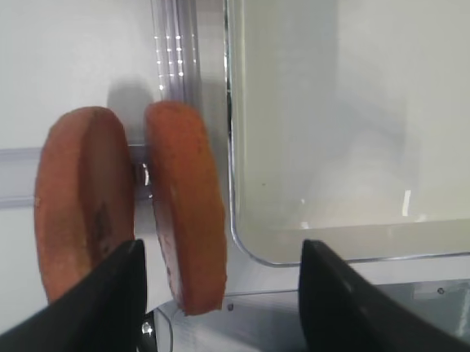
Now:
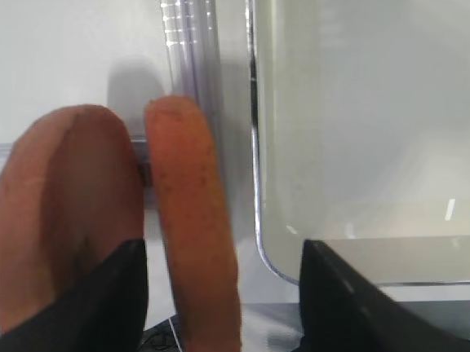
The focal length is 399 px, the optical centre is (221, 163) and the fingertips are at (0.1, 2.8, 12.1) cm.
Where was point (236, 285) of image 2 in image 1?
[223, 231]
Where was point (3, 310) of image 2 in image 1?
[48, 248]
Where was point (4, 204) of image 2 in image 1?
[48, 166]
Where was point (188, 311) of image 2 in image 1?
[187, 248]
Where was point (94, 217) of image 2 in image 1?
[107, 191]
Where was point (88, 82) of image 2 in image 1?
[90, 95]
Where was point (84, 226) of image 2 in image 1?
[102, 195]
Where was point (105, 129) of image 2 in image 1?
[113, 128]
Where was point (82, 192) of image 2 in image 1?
[100, 169]
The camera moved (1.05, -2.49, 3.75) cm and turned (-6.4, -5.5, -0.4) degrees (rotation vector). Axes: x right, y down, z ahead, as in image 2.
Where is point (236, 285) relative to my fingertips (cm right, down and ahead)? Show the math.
Match in image 1: (223, 231)
Lens distortion: small
With the camera's turn undone = (223, 231) rotated by (6.4, 5.5, 0.4) degrees = (261, 186)
Disparity in y = 186 - 285 = -99 px
Pixels from centre = 186 - 163 = 23 px
Depth = (focal length × move down - pixels from centre × move ahead) / disparity = (399 × (-2.49) - 23 × 3.75) / (-99) = (-993.51 - 86.25) / (-99) = -1079.76 / (-99) = 10.9 cm
Right of the camera = (x - centre x) × depth / focal length = (236 - 221) × 10.9 / 399 = 0.4 cm
Down from the camera = (y - centre y) × depth / focal length = (285 - 163) × 10.9 / 399 = 3.3 cm
Offset = (right, down, depth) - fingertips = (0.4, 3.3, 10.9) - (0.1, 2.8, 12.1) = (0.3, 0.5, -1.2) cm
Is that point where the fingertips would close? yes
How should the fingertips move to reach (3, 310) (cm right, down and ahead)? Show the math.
Match in image 1: (48, 248)
Lens distortion: small
With the camera's turn undone = (48, 248) rotated by (6.4, 5.5, 0.4) degrees = (94, 199)
Disparity in y = 199 - 310 = -111 px
Pixels from centre = 199 - 163 = 36 px
Depth = (focal length × move down - pixels from centre × move ahead) / disparity = (399 × (-2.49) - 36 × 3.75) / (-111) = (-993.51 - 135) / (-111) = -1128.51 / (-111) = 10.2 cm
Right of the camera = (x - centre x) × depth / focal length = (3 - 221) × 10.2 / 399 = -5.6 cm
Down from the camera = (y - centre y) × depth / focal length = (310 - 163) × 10.2 / 399 = 3.8 cm
Offset = (right, down, depth) - fingertips = (-5.6, 3.8, 10.2) - (0.1, 2.8, 12.1) = (-5.7, 1.0, -1.9) cm
Is that point where the fingertips would close? no
